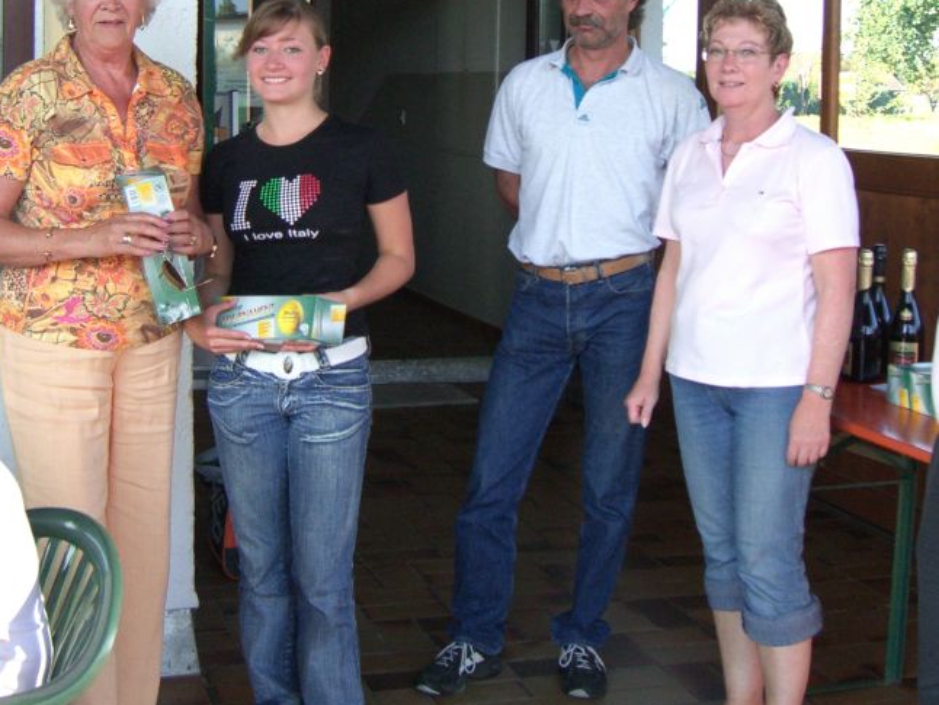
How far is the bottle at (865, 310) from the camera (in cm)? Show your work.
Endpoints: (870, 249), (853, 383)
Physical size ≈ 31.5 cm
Size in the image = √((870 - 853)² + (383 - 249)²) = 135 px
Focal length ≈ 1560 px
Depth = focal length · physical size / size in the image = 1560 · 31.5 / 135 = 364.0 cm
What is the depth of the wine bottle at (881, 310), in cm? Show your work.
Endpoints: (875, 244), (884, 373)
Physical size ≈ 30.8 cm
Size in the image = √((884 - 875)² + (373 - 244)²) = 129 px
Depth = focal length · physical size / size in the image = 1560 · 30.8 / 129 = 372.5 cm
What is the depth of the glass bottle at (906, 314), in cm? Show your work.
Endpoints: (912, 249), (903, 366)
Physical size ≈ 27.6 cm
Size in the image = √((912 - 903)² + (366 - 249)²) = 117 px
Depth = focal length · physical size / size in the image = 1560 · 27.6 / 117 = 368.0 cm
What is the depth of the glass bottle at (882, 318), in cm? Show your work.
Endpoints: (874, 244), (885, 373)
Physical size ≈ 30.8 cm
Size in the image = √((885 - 874)² + (373 - 244)²) = 129 px
Depth = focal length · physical size / size in the image = 1560 · 30.8 / 129 = 372.5 cm
